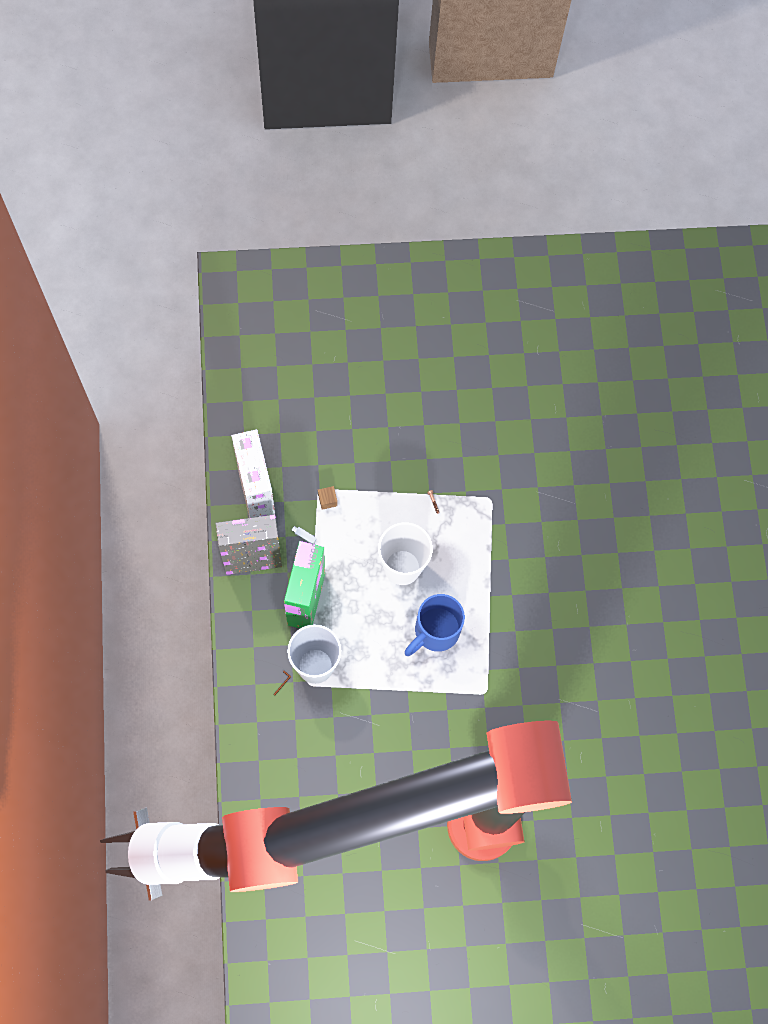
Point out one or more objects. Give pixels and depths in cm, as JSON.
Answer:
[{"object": "mug", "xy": [437, 624], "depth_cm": 231.4}]

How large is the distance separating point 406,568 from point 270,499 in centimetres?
25.6

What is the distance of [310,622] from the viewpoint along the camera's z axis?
2.254m

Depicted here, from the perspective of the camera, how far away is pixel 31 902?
2.215 metres

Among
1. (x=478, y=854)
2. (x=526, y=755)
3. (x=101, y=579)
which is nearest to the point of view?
(x=526, y=755)

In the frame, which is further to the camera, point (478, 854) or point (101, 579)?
point (101, 579)

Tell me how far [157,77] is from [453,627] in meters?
1.769

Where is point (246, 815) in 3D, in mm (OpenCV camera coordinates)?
(-155, 343, 1724)

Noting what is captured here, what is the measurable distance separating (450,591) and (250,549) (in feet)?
1.064

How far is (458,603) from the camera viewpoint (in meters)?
2.244

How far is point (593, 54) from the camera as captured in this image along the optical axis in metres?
3.539

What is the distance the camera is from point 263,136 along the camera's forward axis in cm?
345.1

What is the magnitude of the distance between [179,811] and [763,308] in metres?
1.469

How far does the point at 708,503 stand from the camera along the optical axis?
2390 millimetres

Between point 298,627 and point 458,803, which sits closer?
point 458,803

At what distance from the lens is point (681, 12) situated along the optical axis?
357.9 centimetres

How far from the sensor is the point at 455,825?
2.199 metres

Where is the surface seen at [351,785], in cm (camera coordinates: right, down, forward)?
(-4.8, 40.2, 224.6)
